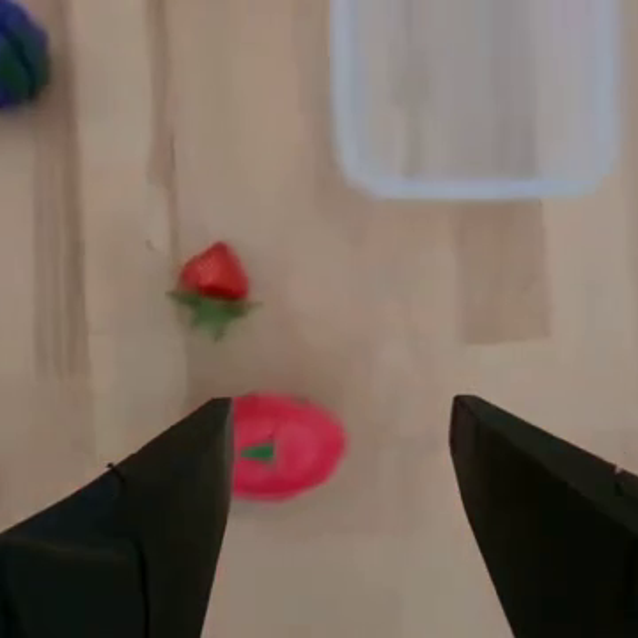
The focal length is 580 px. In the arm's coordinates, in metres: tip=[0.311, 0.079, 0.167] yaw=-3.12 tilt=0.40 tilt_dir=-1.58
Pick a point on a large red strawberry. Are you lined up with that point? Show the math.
Large red strawberry: pixel (287, 442)
Where the gripper would land: (303, 373)
Error right in the image ≈ -0.009 m
Error up in the image ≈ -0.027 m
Image right, in the arm's axes = (cos(yaw), sin(yaw)) = (cos(-3.12), sin(-3.12)) = (-1.000, -0.022)
Image up, in the arm's axes = (-sin(yaw), cos(yaw)) = (0.022, -1.000)
Move = error right × image right + error up × image up = -0.009 × (-1.000, -0.022) + (-0.027) × (0.022, -1.000) = (0.008, 0.027) m
Goal = tip + move = (0.311, 0.079) + (0.008, 0.027) = (0.319, 0.106) m
Distance to move = √(0.008² + 0.027²) = 0.028 m
Lined up (within 0.02 m)? 0.028 ≥ 0.02, so no
